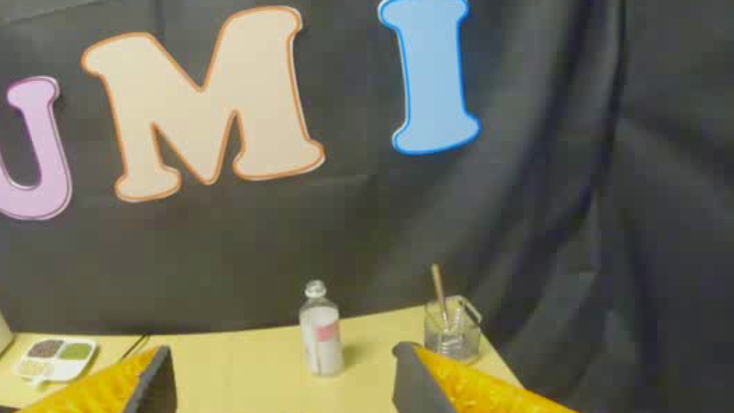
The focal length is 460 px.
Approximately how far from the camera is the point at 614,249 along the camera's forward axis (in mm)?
919

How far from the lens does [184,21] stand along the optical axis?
1.966 ft

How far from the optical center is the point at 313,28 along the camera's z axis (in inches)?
25.73

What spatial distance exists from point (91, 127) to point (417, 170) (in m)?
0.574

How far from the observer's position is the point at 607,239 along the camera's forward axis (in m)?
0.937

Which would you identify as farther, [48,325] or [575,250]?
[575,250]

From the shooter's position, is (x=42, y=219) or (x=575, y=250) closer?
(x=42, y=219)

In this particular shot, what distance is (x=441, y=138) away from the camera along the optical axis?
2.560ft

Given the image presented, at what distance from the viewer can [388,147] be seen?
0.765m

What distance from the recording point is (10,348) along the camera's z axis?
0.676 metres

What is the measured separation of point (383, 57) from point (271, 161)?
0.886 ft

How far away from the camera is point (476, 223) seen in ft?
2.793

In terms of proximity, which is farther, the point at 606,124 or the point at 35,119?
the point at 606,124

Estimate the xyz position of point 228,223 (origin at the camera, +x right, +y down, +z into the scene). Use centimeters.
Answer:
(-23.7, 3.7, 74.1)

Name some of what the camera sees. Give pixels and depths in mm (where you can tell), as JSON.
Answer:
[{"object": "divided dish", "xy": [57, 359], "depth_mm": 663}, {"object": "bottle", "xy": [320, 332], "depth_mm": 664}, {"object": "glass", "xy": [452, 329]}]

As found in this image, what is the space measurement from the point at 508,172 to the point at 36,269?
3.030 ft

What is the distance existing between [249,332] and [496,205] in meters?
0.557

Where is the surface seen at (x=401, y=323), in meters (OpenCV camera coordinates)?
(0.074, 0.261, 0.859)
